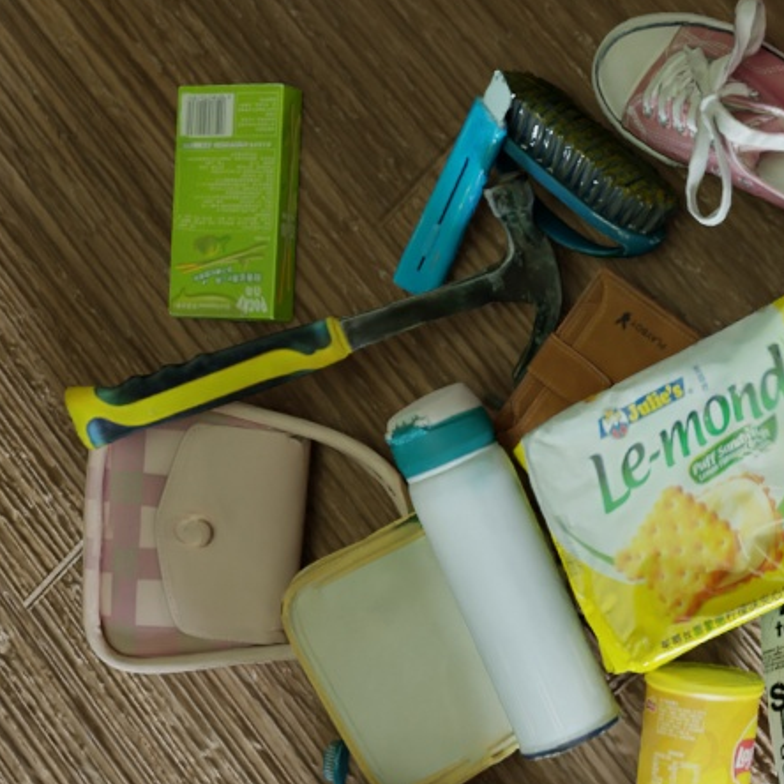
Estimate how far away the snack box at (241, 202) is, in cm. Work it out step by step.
Edges: (242, 84), (230, 321)
Physical size parallel to the image plane ≈ 16.1 cm
Size in the image = sqrt((242 - 230)^2 + (321 - 84)^2) = 237 px
Focal length ≈ 1620 px
Distance from the camera = focal length * physical size / size in the image = 1620 * 16.1 / 237 = 110.1 cm
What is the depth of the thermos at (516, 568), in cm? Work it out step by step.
Edges: (425, 395), (580, 744)
Physical size parallel to the image plane ≈ 22.9 cm
Size in the image = sqrt((580 - 425)^2 + (744 - 395)^2) = 382 px
Distance from the camera = focal length * physical size / size in the image = 1620 * 22.9 / 382 = 97.1 cm
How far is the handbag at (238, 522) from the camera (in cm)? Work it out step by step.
Edges: (82, 516), (410, 516)
Physical size parallel to the image plane ≈ 21.9 cm
Size in the image = 410 - 82 = 328 px
Distance from the camera = focal length * physical size / size in the image = 1620 * 21.9 / 328 = 108.2 cm
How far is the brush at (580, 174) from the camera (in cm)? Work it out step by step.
Edges: (503, 71), (673, 215)
Physical size parallel to the image plane ≈ 13.6 cm
Size in the image = sqrt((673 - 503)^2 + (215 - 71)^2) = 223 px
Distance from the camera = focal length * physical size / size in the image = 1620 * 13.6 / 223 = 98.8 cm
